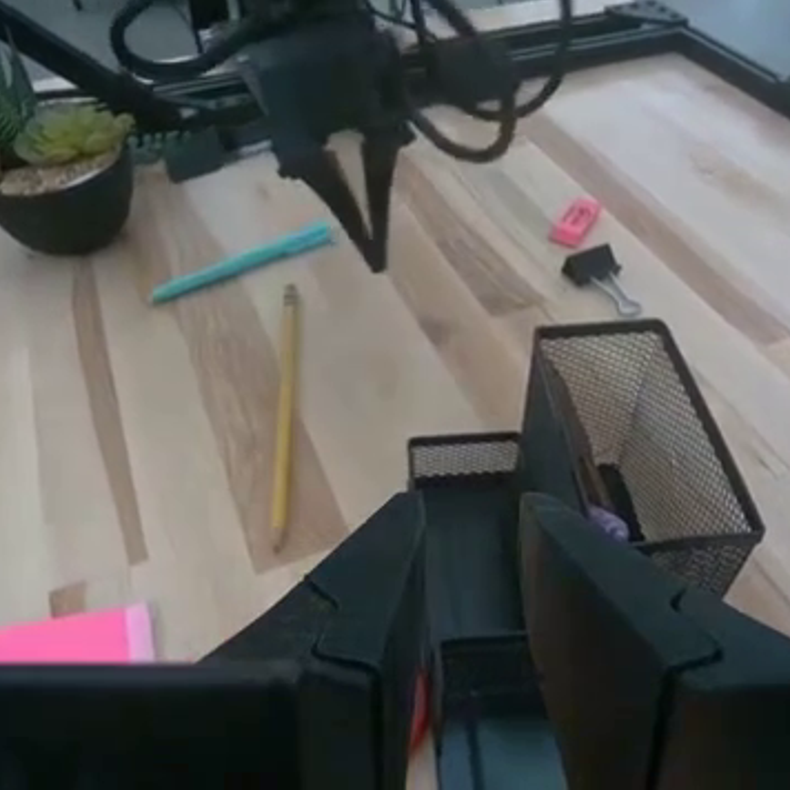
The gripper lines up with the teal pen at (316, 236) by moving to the left.
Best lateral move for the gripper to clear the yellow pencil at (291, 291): right.
